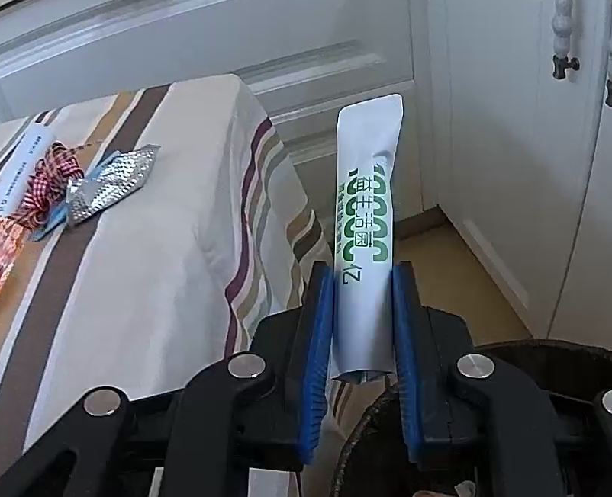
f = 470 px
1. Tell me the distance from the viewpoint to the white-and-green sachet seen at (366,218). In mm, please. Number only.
140
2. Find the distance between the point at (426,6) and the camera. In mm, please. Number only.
670
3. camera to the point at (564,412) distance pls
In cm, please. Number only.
7.1
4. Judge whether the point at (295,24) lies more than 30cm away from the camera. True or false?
true
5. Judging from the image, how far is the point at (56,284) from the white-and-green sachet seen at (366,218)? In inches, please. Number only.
7.7
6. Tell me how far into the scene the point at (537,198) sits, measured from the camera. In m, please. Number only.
0.576
